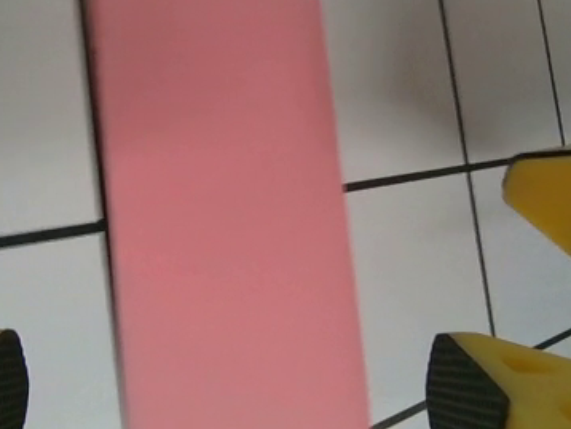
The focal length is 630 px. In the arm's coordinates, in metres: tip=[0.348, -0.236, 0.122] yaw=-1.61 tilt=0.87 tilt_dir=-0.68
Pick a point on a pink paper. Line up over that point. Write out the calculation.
Pink paper: pixel (243, 375)
Where the gripper would land: (2, 309)
Error right in the picture ≈ 0.087 m
Error up in the picture ≈ -0.027 m
Picture right, in the arm's axes = (cos(yaw), sin(yaw)) = (cos(-1.61), sin(-1.61)) = (-0.039, -0.999)
Picture up, in the arm's axes = (-sin(yaw), cos(yaw)) = (0.999, -0.039)
Move = error right × picture right + error up × picture up = 0.087 × (-0.039, -0.999) + (-0.027) × (0.999, -0.039) = (-0.030, -0.086) m
Target = tip + move = (0.348, -0.236) + (-0.030, -0.086) = (0.318, -0.322) m
Length of the move = √((-0.030)² + (-0.086)²) = 0.091 m
Already lined up (within 0.02 m)? 0.091 ≥ 0.02, so no
